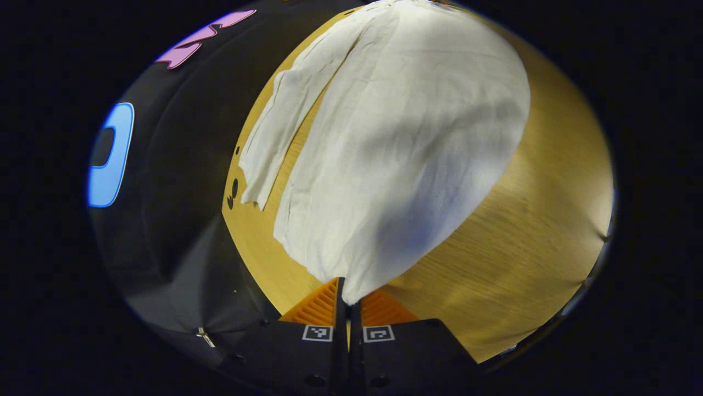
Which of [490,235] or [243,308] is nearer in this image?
[490,235]

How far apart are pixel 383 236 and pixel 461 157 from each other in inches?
3.36

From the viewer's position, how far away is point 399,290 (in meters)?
0.122

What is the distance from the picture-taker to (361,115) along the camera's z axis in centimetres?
15.4

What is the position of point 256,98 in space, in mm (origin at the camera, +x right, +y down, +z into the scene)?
(-311, -383, 422)

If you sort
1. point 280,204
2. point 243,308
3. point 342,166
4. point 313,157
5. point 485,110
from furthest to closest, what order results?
point 243,308 → point 280,204 → point 313,157 → point 342,166 → point 485,110

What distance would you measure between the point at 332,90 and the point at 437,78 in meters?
0.131

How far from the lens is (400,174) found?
127 millimetres

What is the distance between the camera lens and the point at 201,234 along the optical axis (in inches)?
17.56

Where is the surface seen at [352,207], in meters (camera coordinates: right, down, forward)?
(0.001, 0.007, 0.152)

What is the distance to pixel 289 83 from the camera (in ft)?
0.857

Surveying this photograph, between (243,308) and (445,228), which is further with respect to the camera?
(243,308)

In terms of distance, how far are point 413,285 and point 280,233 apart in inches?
6.94

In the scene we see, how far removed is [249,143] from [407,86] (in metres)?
0.369

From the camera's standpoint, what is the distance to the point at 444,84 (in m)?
0.104

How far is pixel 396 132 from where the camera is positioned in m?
0.132

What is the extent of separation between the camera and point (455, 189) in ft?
0.336

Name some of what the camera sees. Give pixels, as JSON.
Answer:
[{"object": "light wooden tabletop", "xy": [527, 236]}]
